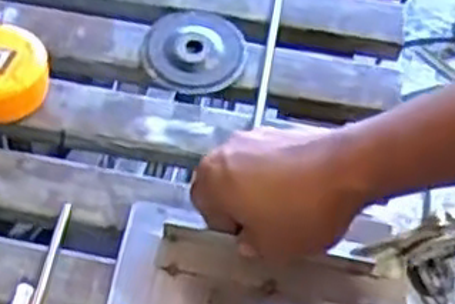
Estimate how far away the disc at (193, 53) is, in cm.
75.4
